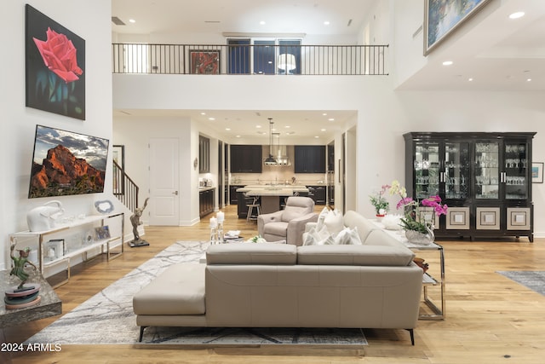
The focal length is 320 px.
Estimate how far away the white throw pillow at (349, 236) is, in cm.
305.3
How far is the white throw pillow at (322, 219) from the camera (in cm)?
461.3
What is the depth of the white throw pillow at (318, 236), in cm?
311.1
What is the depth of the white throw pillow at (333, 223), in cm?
437.5
